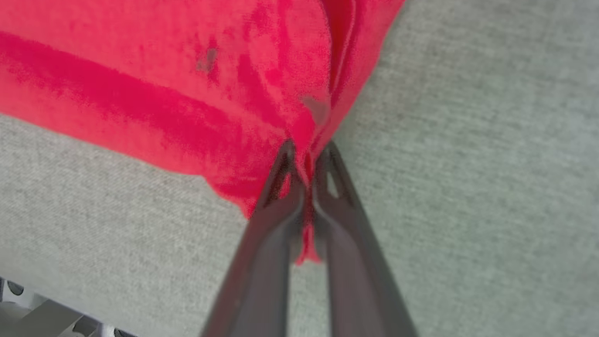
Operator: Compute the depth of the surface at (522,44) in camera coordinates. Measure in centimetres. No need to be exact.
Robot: Depth: 8 centimetres.
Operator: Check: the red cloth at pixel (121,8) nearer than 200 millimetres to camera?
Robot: Yep.
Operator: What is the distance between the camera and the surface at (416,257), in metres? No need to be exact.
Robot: 0.11 metres or so.
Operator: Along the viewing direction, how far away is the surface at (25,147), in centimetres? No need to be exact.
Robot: Close to 13 centimetres.
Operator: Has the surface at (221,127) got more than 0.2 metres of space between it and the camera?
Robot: Nope.
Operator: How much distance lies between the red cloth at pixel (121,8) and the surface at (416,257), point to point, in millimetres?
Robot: About 105 millimetres apart.
